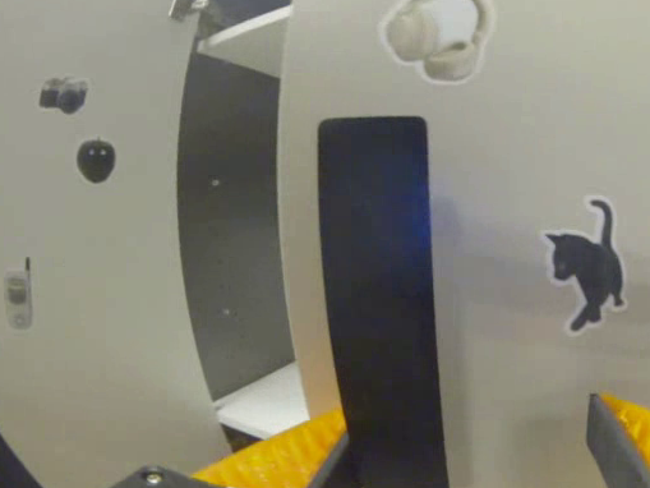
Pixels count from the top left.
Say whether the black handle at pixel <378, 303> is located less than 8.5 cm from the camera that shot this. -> No
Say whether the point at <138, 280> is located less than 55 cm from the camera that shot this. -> Yes
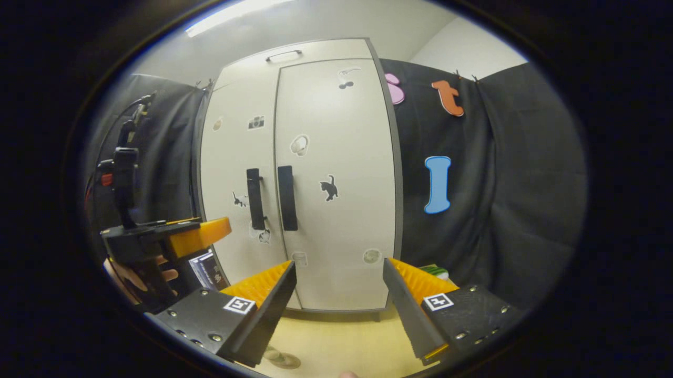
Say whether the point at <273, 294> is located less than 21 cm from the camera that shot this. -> Yes
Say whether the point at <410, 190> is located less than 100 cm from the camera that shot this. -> Yes
